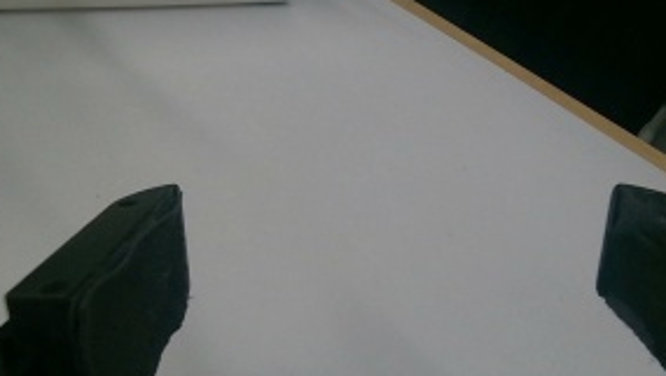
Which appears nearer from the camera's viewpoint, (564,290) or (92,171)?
(92,171)

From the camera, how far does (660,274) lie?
0.08 meters

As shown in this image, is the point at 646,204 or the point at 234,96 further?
the point at 234,96

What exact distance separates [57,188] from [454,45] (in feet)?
1.28

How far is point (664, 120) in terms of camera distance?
1.52m

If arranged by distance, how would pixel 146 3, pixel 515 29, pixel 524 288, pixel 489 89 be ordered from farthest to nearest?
1. pixel 515 29
2. pixel 489 89
3. pixel 146 3
4. pixel 524 288

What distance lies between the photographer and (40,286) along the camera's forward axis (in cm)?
6.4

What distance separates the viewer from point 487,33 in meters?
1.55

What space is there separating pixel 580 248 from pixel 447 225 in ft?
0.28

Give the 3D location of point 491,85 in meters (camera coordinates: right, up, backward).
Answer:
(0.141, 0.091, -0.444)

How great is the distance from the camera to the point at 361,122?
13.02 inches

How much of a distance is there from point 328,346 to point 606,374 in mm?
130

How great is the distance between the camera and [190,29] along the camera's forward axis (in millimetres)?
361

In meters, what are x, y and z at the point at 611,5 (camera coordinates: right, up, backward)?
(0.976, 0.640, -1.733)

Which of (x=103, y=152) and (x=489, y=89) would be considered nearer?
(x=103, y=152)

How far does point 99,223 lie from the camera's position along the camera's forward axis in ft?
0.27

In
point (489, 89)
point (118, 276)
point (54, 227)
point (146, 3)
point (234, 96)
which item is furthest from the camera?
point (489, 89)

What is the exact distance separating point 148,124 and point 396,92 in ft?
0.61

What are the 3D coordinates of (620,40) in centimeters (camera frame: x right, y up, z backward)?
(102.1, 52.3, -175.6)

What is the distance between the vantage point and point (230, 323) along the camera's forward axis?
0.19 metres

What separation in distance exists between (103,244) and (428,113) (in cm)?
31.7

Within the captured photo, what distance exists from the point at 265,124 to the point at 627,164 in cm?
29.7

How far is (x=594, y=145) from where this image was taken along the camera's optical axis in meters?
0.41
